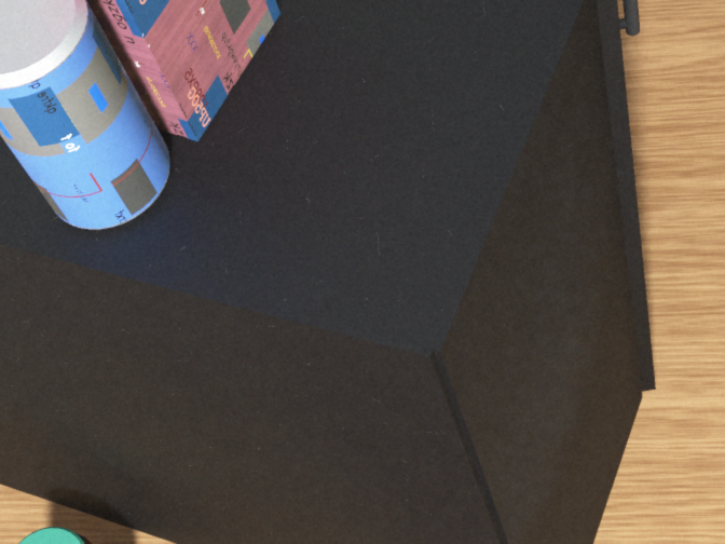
The estimated depth of the can at (63, 106) from the camera is 646 millimeters.
The can at (63, 106) and the spot at (575, 524) are 530 millimeters apart.
The spot at (43, 488) appears at a camera distance of 1183 millimeters.
